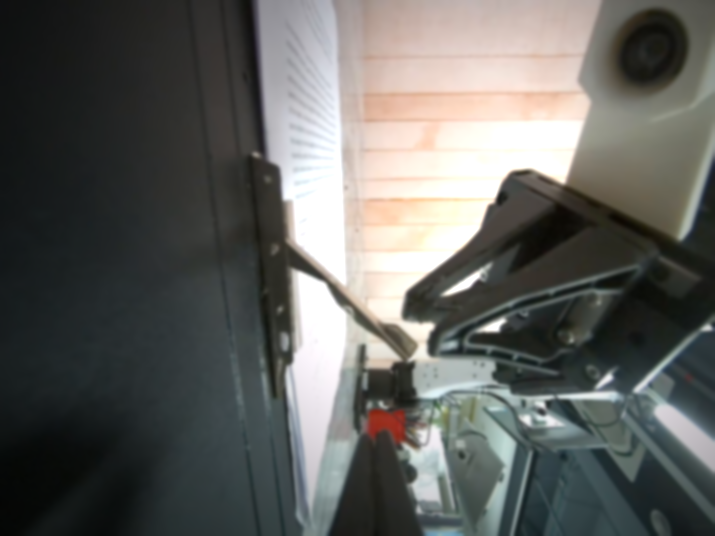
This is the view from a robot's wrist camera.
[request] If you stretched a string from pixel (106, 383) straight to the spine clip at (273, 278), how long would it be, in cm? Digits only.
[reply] 7.0
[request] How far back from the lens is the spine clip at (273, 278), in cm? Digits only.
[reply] 12.3
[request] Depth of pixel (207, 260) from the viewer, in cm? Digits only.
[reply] 8.7
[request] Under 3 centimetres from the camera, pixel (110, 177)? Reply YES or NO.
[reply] NO
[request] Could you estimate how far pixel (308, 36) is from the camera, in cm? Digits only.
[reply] 18.6
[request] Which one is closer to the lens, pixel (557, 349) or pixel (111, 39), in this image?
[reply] pixel (111, 39)
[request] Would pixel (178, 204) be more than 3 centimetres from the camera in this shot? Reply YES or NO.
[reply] YES
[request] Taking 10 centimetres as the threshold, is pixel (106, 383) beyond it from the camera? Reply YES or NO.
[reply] NO
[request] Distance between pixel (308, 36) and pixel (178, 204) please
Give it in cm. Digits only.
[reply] 16.1
